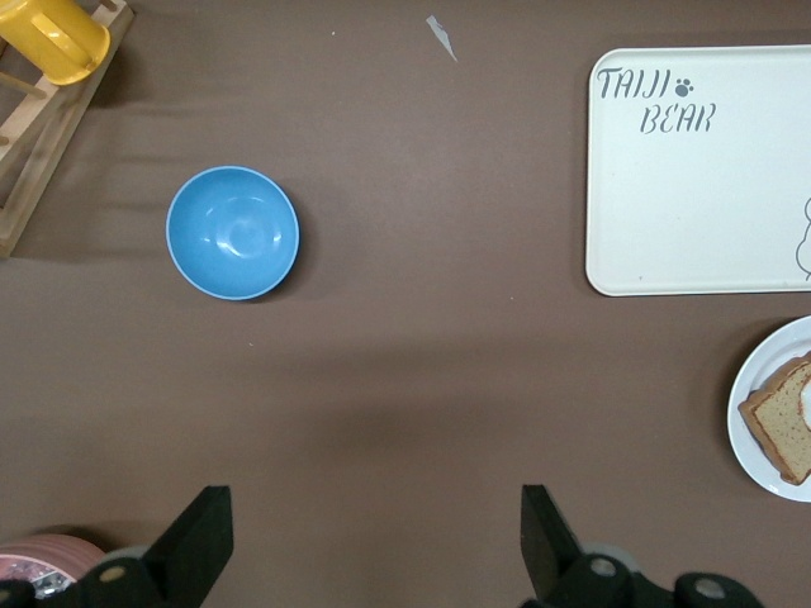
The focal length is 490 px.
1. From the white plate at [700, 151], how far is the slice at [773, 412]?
11.9 inches
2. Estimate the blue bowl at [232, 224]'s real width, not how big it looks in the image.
5.2 inches
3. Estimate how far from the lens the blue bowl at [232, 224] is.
20.9 inches
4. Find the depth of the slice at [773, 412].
21.3 inches
